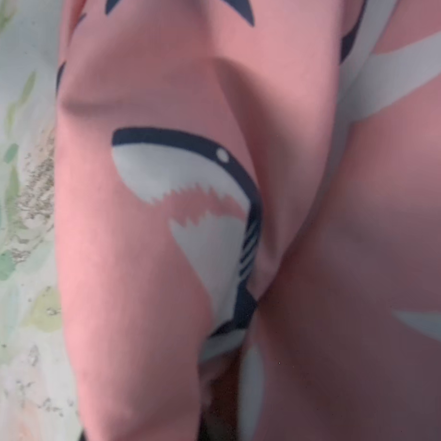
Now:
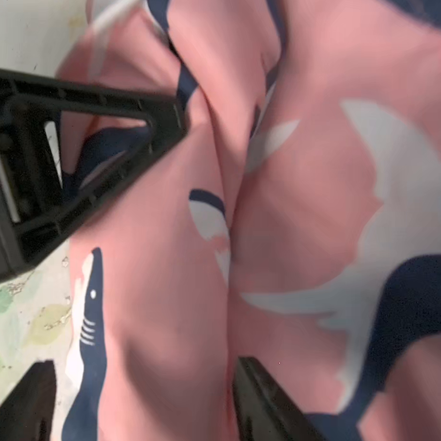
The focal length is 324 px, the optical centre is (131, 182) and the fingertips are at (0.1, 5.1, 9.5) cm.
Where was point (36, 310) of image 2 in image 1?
[40, 288]
